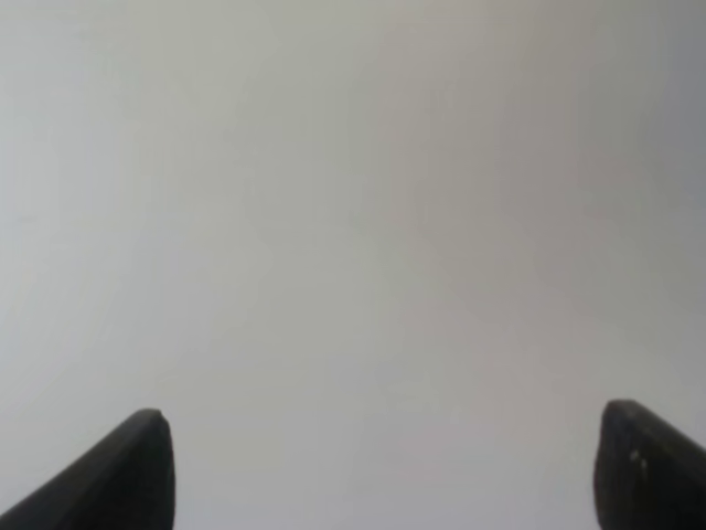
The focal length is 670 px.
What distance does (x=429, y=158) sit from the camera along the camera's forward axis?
0.24 metres

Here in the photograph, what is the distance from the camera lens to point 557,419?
271 mm

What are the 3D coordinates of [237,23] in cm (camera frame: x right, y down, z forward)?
(-3.7, -7.9, 22.2)

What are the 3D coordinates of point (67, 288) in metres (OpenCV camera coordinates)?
(-0.101, 0.009, 0.240)

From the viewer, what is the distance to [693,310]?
0.867 ft

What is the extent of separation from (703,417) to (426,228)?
0.468 ft

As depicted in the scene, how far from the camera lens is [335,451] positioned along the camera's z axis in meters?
0.27

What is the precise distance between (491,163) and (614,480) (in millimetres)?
157

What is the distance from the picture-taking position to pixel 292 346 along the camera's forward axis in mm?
253

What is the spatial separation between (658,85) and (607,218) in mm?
49

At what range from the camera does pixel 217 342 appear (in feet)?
0.82

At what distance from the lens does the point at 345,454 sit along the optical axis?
0.874ft

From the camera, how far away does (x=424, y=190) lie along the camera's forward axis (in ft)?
0.79

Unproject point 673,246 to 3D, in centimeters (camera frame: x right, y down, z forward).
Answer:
(12.2, -0.6, 25.6)

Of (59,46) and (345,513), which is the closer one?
(59,46)

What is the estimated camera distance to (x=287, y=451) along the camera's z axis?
0.866 feet

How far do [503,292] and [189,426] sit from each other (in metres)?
0.13

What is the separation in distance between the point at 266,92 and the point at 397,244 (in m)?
0.07
